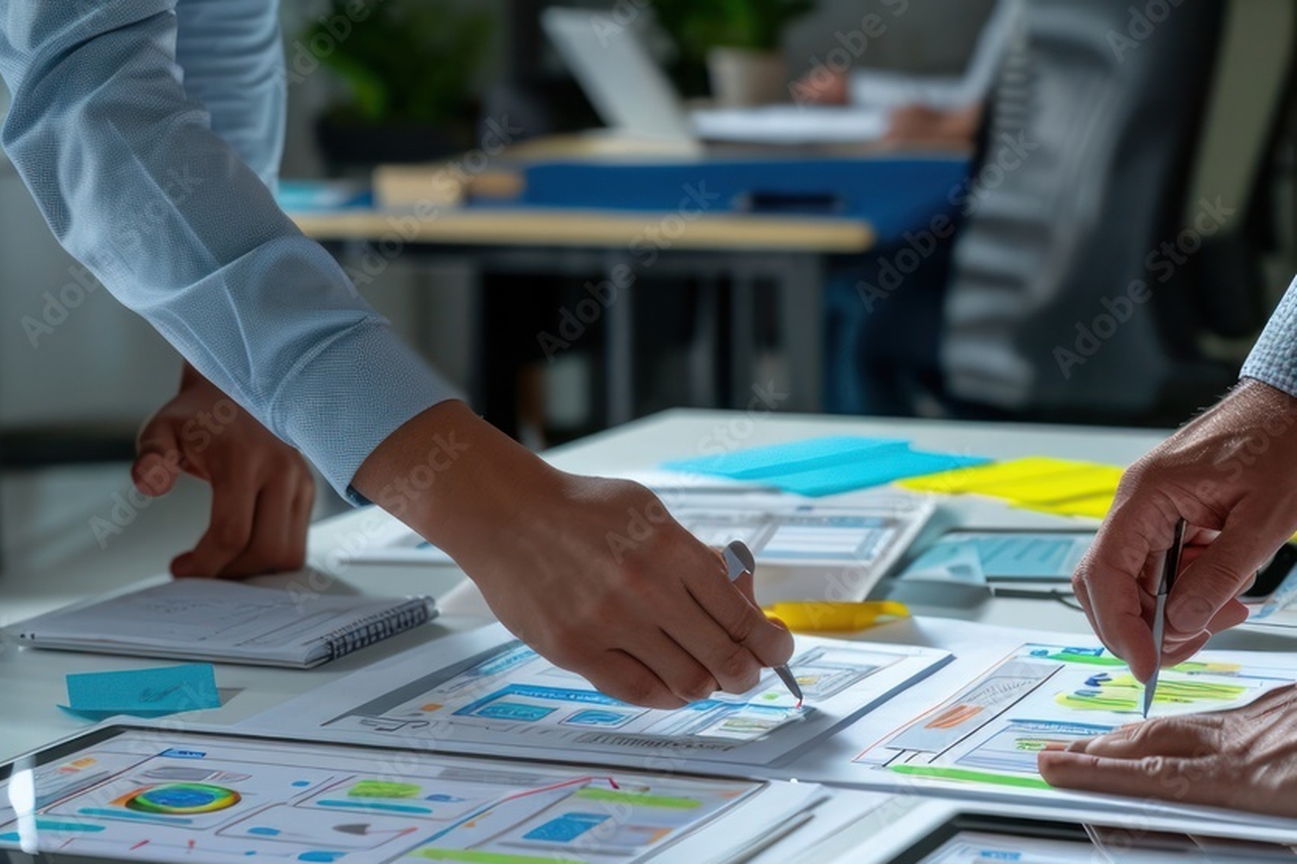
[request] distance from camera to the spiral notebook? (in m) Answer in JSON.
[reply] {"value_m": 1.54}
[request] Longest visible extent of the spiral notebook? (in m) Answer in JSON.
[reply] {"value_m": 0.21}
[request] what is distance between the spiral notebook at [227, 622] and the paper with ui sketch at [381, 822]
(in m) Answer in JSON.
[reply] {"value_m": 0.35}
